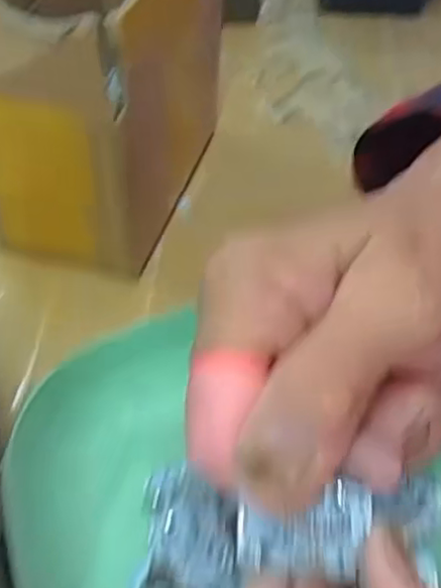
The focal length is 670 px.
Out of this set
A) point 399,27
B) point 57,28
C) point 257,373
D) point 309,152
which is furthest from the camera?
point 399,27

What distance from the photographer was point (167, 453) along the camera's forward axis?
246 mm

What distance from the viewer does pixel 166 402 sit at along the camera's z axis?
0.252m

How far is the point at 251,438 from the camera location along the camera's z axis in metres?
0.157

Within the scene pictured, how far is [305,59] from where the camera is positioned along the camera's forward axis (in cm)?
43.7

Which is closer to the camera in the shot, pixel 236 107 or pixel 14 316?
pixel 14 316

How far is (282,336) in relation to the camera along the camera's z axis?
0.171 m

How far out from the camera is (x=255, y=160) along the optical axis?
1.210 ft

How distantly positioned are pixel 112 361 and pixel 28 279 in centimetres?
8.0

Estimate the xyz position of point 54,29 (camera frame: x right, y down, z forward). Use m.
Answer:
(-0.054, -0.085, 0.209)

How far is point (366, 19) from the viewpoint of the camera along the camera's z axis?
0.468 metres

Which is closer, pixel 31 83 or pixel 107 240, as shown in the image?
pixel 31 83

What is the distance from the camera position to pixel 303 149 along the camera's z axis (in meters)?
0.376

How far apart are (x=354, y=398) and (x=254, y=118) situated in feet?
0.873

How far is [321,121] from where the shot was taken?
1.283ft

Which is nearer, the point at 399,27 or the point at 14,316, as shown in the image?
the point at 14,316

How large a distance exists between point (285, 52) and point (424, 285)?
0.315 meters

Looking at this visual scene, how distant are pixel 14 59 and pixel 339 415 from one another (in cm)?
15.7

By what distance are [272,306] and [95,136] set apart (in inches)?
4.38

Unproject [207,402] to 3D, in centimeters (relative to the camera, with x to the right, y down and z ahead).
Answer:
(-0.3, 2.7, 16.9)

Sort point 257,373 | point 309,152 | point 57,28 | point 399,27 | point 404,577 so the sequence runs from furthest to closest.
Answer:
point 399,27 > point 309,152 > point 57,28 > point 257,373 > point 404,577

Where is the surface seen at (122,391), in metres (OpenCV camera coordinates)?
(-0.035, 0.035, 0.245)
